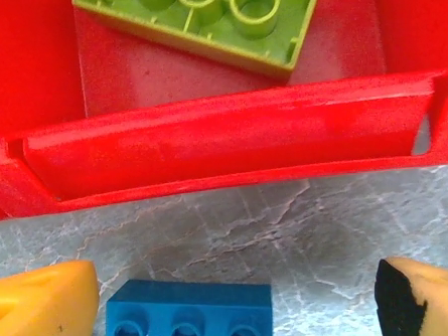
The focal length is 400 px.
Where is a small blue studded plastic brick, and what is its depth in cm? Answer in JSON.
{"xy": [167, 328], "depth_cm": 11.1}
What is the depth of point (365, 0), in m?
0.12
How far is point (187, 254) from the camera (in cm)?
13.0
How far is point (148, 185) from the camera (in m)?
0.10
